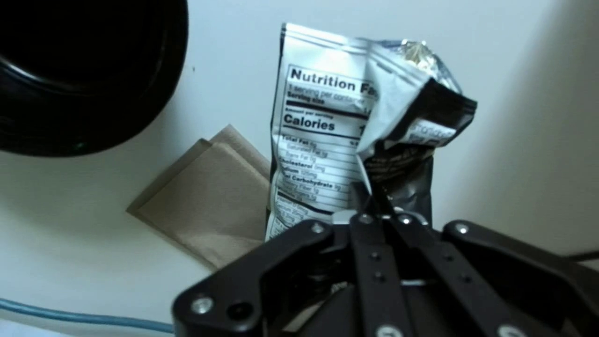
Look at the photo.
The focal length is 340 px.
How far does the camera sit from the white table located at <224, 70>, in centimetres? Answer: Maybe 23.2 centimetres.
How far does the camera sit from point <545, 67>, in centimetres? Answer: Maybe 23.8 centimetres.
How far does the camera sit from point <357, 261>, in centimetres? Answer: Maybe 9.6 centimetres.
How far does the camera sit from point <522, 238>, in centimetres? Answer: Maybe 32.6 centimetres.
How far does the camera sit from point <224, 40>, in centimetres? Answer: Maybe 22.1 centimetres.
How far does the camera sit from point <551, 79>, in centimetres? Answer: Maybe 24.3 centimetres.
